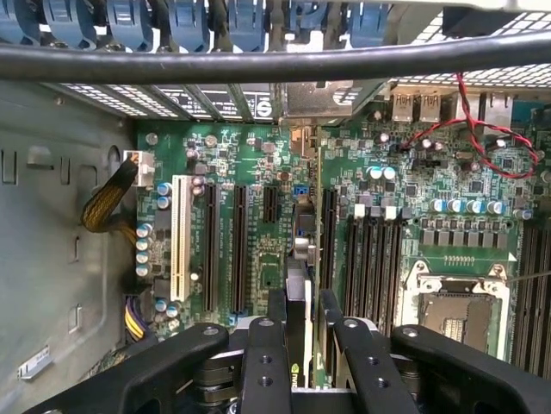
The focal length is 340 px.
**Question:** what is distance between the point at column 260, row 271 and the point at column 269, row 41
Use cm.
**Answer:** 15.8 centimetres.

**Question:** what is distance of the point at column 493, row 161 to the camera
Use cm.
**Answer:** 23.5 centimetres.

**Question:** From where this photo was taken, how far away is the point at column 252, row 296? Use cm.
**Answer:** 24.4 centimetres.

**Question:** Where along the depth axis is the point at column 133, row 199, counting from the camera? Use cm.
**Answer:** 24.2 centimetres.

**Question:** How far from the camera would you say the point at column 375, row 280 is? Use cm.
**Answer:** 23.8 centimetres.

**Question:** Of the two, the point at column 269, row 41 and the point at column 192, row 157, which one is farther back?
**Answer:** The point at column 192, row 157.

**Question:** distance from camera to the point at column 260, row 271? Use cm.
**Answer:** 24.2 centimetres.

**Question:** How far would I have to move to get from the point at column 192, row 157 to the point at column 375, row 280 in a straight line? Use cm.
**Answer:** 15.4 centimetres.

